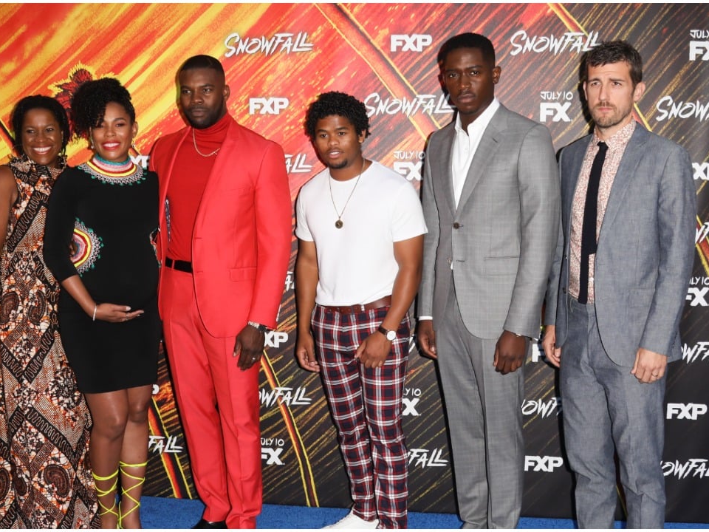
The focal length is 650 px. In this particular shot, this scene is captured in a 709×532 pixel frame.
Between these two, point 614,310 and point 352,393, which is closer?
point 614,310

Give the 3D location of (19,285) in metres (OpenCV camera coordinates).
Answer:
(-1.38, 0.08, 2.65)

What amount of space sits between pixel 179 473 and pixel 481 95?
255 centimetres

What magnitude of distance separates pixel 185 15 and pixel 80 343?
181 centimetres

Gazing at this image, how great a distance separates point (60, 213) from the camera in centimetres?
249

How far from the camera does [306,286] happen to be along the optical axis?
9.45 ft

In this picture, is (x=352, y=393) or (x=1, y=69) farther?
(x=1, y=69)

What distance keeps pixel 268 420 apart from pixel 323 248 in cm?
124

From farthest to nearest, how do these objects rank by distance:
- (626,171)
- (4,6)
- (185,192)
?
(4,6)
(185,192)
(626,171)

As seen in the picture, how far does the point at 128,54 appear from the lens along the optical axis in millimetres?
3402

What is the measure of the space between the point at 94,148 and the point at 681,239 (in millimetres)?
2281

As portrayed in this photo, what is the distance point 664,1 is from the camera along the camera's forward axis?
10.3 feet

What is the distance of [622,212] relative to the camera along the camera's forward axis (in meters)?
2.35

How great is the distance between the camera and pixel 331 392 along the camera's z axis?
2.84m

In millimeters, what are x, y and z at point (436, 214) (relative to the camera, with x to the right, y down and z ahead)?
(340, -215, 2722)

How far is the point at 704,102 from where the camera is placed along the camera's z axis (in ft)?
10.4

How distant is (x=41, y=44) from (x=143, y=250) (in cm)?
159

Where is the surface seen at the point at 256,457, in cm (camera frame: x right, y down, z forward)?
(-44, 85, 289)

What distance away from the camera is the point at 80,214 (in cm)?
254

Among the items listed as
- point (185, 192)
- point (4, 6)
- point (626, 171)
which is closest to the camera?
point (626, 171)

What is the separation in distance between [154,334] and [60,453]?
0.64 m

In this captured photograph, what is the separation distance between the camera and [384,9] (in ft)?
10.7

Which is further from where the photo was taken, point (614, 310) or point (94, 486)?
point (94, 486)
